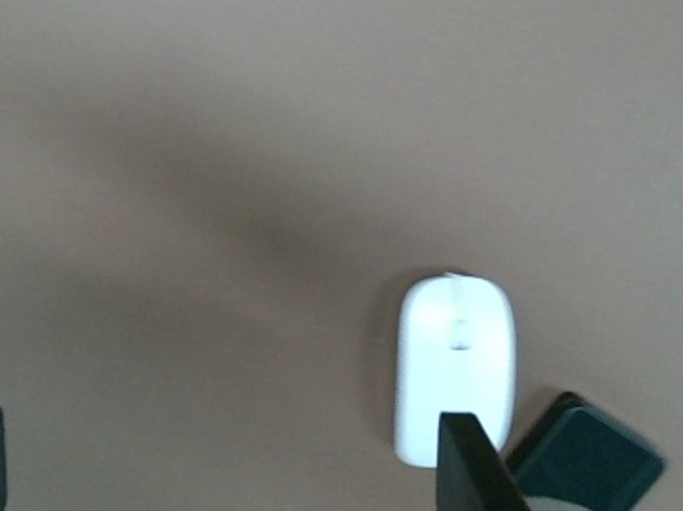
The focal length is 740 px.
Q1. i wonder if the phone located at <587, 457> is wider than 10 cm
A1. No

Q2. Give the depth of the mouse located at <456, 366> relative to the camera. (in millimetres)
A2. 377

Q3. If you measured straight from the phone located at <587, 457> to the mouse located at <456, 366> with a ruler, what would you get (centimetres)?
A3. 10.3

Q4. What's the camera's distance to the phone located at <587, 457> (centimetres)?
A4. 40.4

